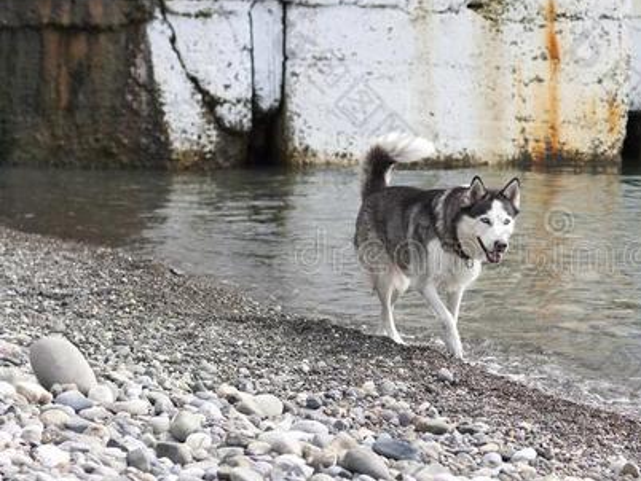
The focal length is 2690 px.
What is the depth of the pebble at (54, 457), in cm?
704.0
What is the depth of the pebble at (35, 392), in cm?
833.1
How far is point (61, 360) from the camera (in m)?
8.79
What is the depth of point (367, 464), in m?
7.52
